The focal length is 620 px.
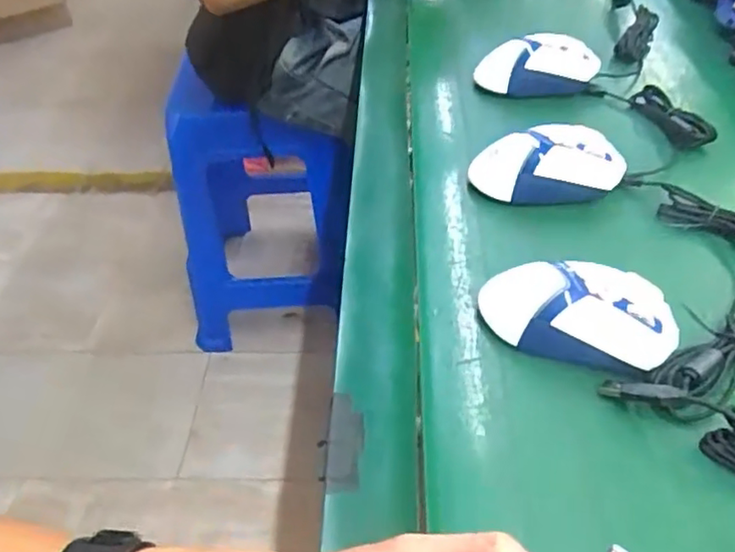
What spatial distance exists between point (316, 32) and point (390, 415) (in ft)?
2.545

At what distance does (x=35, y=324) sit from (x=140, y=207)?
0.476m

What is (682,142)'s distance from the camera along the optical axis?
1.933ft

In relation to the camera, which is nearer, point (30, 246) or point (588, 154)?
point (588, 154)

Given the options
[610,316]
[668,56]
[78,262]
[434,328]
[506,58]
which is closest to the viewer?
[610,316]

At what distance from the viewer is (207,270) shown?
4.508ft

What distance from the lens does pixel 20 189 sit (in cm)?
213.7

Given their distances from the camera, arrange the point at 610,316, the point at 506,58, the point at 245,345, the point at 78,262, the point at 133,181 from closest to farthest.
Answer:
the point at 610,316 < the point at 506,58 < the point at 245,345 < the point at 78,262 < the point at 133,181

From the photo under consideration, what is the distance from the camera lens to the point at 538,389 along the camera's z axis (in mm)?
388

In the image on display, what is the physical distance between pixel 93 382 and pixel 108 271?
1.338 feet

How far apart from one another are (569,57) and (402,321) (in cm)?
38.9

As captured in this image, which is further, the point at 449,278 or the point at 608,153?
the point at 608,153

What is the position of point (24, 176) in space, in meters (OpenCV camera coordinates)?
(-1.226, -0.356, 2.204)

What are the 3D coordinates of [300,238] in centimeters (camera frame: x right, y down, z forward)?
(-19.5, -10.9, 177.9)

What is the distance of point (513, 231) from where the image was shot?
1.643 ft

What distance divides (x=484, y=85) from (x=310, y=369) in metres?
0.893

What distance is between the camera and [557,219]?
51.8cm

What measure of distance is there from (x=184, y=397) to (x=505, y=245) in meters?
1.105

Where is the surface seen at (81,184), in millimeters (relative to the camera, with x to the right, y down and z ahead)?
(-973, -310, 2094)

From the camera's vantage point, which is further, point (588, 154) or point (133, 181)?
point (133, 181)

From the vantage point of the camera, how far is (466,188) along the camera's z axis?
1.806 feet

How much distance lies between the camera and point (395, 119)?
664mm

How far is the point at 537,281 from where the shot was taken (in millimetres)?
412
